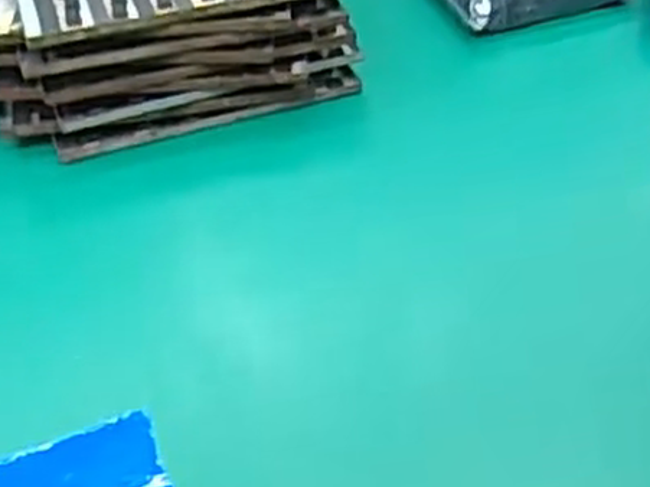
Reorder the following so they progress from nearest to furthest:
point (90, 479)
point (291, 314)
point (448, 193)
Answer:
1. point (90, 479)
2. point (291, 314)
3. point (448, 193)

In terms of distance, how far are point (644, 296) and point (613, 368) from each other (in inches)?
1.80

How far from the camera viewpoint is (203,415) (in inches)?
17.75

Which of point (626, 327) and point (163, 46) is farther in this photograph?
point (163, 46)

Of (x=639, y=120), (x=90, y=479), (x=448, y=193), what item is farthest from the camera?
(x=639, y=120)

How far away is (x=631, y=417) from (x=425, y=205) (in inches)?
6.14

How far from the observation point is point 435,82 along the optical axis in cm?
63.6

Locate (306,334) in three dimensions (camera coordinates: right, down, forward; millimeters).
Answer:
(-8, 41, 482)

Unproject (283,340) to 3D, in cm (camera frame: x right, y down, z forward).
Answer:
(-1.9, 4.4, 48.1)

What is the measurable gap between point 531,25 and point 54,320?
0.37 m

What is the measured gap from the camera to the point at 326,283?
507 millimetres

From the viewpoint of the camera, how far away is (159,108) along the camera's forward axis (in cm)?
59.8

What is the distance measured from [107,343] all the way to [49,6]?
20.9 centimetres

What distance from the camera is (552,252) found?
503 millimetres

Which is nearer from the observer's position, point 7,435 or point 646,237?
point 7,435

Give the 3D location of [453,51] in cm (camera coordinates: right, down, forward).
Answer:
(8.2, -12.3, 66.5)

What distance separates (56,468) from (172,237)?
5.93 inches

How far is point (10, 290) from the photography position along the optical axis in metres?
0.52

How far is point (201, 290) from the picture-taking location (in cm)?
51.4

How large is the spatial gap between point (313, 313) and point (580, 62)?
28.2cm

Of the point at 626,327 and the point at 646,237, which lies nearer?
the point at 626,327

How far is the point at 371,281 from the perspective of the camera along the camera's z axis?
1.649 feet

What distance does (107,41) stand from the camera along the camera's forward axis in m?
0.57
